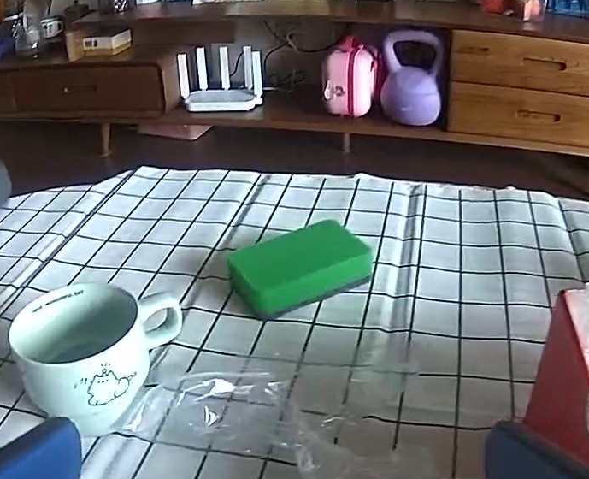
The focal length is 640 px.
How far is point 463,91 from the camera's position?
1580mm

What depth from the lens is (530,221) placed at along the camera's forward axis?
59.3cm

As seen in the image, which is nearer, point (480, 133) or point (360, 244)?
point (360, 244)

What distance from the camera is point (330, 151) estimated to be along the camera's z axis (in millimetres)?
1901

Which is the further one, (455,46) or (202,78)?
(202,78)

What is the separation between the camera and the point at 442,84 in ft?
5.339

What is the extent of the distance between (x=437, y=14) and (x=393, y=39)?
0.450 feet

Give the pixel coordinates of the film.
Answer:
(300, 430)

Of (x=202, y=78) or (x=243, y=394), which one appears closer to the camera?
(x=243, y=394)

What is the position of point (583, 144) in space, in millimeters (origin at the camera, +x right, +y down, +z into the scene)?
(766, -260, 1559)

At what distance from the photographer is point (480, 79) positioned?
155.3cm

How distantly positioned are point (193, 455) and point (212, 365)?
0.084 m

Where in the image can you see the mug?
(95, 357)

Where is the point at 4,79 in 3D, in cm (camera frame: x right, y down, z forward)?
(-95.5, -53.8, 191.2)

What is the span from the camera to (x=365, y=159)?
1.855 m

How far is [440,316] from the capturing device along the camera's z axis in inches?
18.70

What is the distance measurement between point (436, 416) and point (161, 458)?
6.77 inches

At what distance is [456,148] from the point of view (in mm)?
1869

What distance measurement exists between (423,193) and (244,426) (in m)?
0.353
